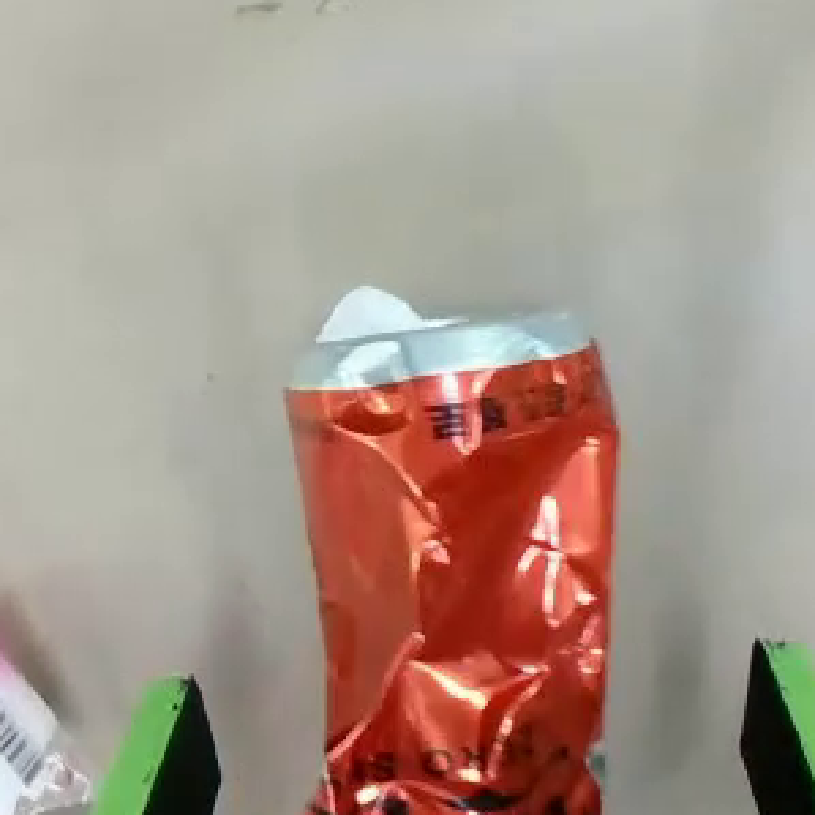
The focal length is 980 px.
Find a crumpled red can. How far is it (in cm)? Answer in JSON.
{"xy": [453, 631], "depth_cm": 14.7}
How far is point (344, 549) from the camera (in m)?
0.151
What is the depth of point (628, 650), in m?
0.192
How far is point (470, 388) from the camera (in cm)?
13.9
